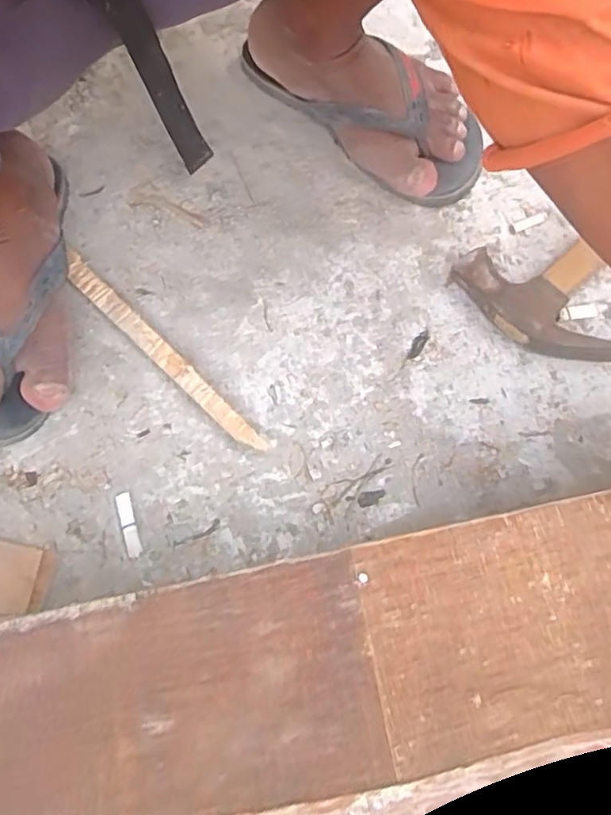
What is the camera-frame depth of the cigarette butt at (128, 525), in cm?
40.6
